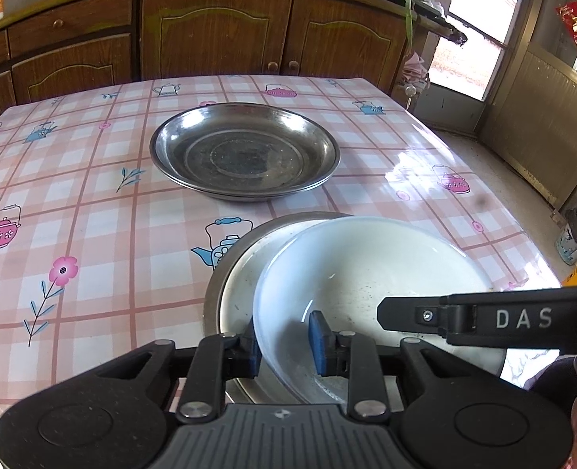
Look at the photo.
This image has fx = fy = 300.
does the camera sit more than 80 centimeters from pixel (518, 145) Yes.
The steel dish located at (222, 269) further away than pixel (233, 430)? Yes.
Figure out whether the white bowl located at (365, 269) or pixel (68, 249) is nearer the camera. Between pixel (68, 249) and the white bowl located at (365, 269), the one more in the foreground is the white bowl located at (365, 269).
